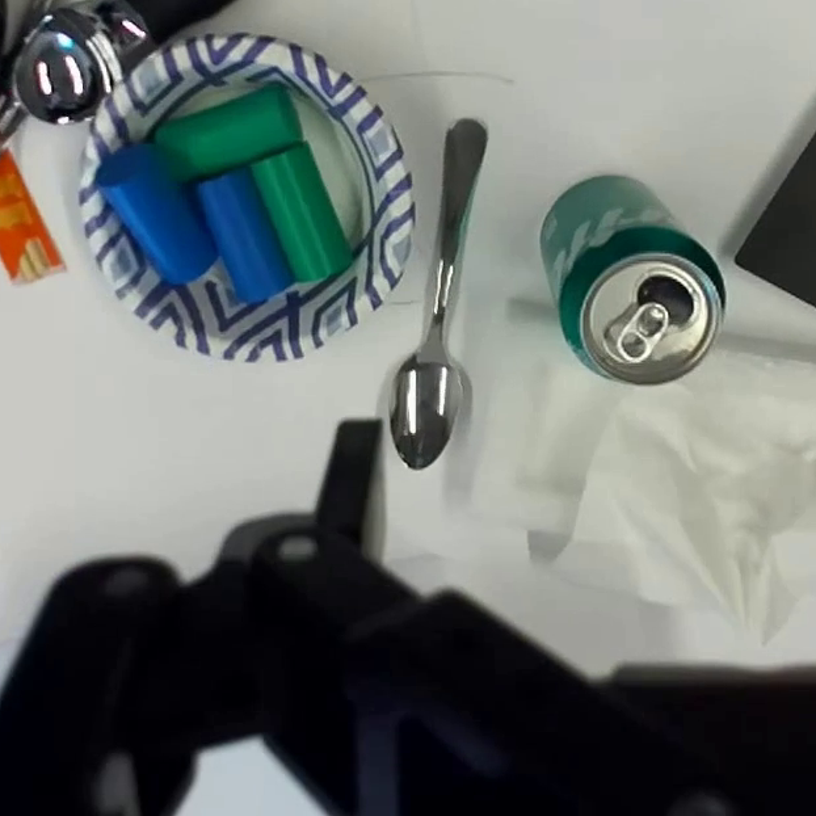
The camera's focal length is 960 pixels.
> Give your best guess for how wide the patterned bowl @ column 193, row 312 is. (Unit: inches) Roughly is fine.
6
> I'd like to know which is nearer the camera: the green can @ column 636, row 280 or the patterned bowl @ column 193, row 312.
green can
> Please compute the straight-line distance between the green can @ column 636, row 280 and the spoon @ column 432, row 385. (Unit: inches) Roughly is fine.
7
